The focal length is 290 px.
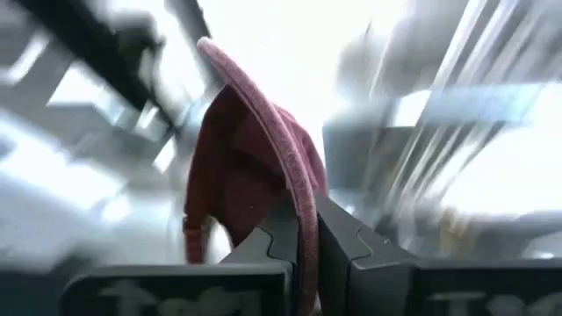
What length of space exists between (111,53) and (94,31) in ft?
0.111

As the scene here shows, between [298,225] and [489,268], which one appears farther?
[298,225]

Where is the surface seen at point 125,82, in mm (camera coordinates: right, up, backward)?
(-227, 109, -419)

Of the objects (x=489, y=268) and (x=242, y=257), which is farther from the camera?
(x=242, y=257)

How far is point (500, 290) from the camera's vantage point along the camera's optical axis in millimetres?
35

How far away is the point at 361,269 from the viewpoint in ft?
0.180

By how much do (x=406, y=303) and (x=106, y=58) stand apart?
44.6 cm

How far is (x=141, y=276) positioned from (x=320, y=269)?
61mm

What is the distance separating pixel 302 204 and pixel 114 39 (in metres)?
0.396

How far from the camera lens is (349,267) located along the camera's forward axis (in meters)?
0.060

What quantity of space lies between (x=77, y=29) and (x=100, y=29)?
0.024m

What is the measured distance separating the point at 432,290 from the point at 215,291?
27mm

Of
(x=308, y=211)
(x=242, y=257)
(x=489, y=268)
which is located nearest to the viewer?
(x=489, y=268)

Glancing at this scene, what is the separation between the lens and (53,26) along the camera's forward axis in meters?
0.329

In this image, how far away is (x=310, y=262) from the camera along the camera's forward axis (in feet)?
0.264

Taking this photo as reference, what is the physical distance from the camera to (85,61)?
1.219 ft

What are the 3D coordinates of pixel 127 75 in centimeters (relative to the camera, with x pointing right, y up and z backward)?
(-21.8, 11.8, -40.9)

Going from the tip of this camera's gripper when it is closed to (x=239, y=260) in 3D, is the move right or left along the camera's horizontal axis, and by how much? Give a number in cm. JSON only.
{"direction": "left", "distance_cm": 1.9}

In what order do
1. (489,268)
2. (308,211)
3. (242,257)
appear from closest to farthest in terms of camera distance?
(489,268)
(242,257)
(308,211)

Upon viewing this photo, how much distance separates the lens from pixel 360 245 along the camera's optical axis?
64 millimetres

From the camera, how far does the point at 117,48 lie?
1.230ft

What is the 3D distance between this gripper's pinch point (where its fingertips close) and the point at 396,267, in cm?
6.7

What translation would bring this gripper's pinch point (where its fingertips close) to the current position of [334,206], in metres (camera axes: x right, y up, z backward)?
(0.006, 0.003, 0.022)

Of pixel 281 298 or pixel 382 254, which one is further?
pixel 382 254

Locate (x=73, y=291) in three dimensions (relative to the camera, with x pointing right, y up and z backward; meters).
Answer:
(-0.025, -0.016, -0.034)

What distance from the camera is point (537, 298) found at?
0.035 metres
